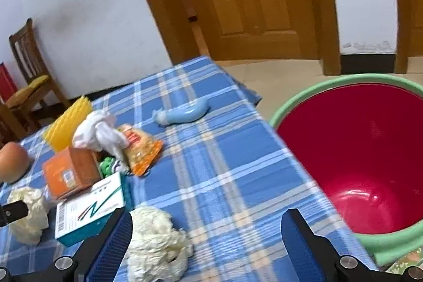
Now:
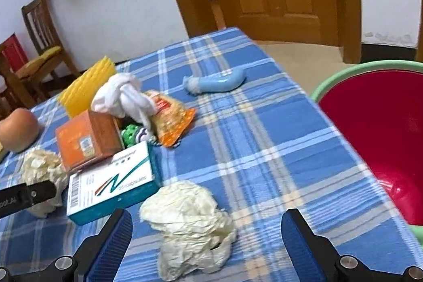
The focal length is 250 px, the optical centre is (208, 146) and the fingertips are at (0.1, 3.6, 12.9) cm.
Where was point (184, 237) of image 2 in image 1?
[143, 251]
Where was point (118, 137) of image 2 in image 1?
[96, 169]
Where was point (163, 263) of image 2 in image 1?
[131, 274]
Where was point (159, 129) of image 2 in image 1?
[131, 160]
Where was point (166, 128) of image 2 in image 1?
[137, 159]
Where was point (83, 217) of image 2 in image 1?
[69, 240]
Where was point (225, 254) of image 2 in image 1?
[181, 266]
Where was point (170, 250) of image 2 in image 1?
[134, 263]
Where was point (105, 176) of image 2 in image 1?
[86, 204]
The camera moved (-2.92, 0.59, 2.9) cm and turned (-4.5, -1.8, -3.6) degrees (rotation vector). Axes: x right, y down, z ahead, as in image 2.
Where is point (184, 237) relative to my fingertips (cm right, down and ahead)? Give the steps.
Match in image 1: (143, 251)
Lens distortion: too large to triangulate
Depth ≈ 13.2 cm
Right of the camera ≈ -1.4 cm
Down from the camera ≈ 5.0 cm
From the fingertips = (right, down, depth) − fingertips = (-1.4, 5.0, 13.2) − (0.1, 3.6, 12.9) = (-1.5, 1.4, 0.3) cm
Would the fingertips close on that exact spot? maybe
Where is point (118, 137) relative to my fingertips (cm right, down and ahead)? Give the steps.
Match in image 1: (96, 169)
Lens distortion: too large to triangulate
Depth ≈ 23.9 cm
Right of the camera ≈ -9.1 cm
Down from the camera ≈ -0.9 cm
From the fingertips = (right, down, depth) − fingertips = (-9.1, -0.9, 23.9) − (0.1, 3.6, 12.9) = (-9.2, -4.5, 11.0) cm
Would the fingertips close on that exact spot? no
